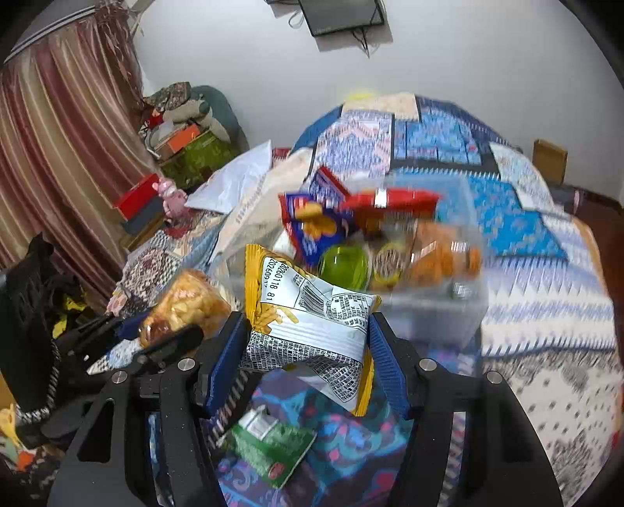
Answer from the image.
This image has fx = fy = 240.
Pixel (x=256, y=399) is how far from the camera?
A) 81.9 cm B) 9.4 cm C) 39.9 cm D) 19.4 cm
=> D)
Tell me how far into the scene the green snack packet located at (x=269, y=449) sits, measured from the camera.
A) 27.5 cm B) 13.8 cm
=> B)
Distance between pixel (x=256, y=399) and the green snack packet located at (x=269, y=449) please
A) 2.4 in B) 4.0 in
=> A)
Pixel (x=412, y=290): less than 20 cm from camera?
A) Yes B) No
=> A)
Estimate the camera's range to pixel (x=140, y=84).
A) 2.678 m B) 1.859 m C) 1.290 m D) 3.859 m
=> C)
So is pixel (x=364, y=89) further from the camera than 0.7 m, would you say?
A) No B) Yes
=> B)
